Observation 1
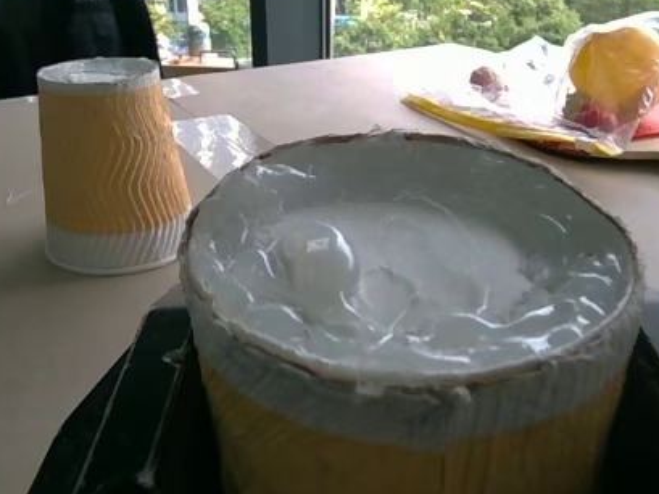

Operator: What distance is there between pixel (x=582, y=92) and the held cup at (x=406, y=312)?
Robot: approximately 44.4 cm
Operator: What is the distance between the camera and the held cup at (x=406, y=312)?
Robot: approximately 6.4 cm
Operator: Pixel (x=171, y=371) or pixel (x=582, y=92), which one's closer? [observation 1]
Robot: pixel (x=171, y=371)
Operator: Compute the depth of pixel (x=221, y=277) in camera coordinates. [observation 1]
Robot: approximately 6.6 cm
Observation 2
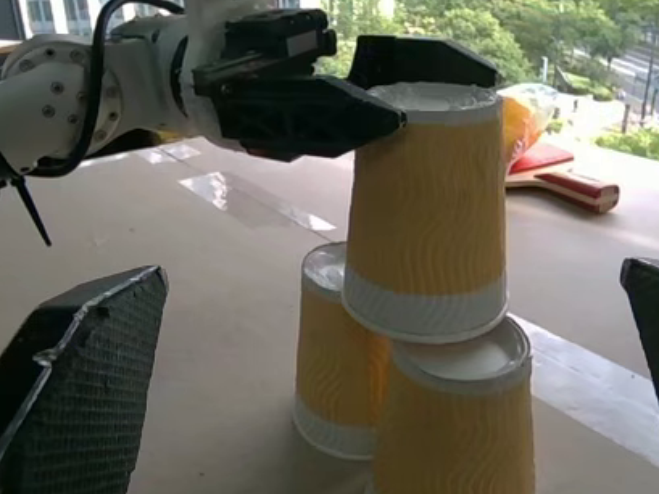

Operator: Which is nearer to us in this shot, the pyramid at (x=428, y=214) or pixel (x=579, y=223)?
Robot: the pyramid at (x=428, y=214)
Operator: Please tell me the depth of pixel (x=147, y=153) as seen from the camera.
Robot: approximately 75.5 cm
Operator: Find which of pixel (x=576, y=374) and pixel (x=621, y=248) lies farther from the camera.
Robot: pixel (x=621, y=248)
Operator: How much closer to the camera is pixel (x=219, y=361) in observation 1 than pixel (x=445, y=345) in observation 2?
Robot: 17.8 cm
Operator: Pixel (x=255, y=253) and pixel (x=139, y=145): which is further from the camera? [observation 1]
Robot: pixel (x=139, y=145)
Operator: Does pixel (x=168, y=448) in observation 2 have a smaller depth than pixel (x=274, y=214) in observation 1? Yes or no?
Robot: no
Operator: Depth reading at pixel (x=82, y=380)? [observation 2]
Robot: approximately 7.3 cm
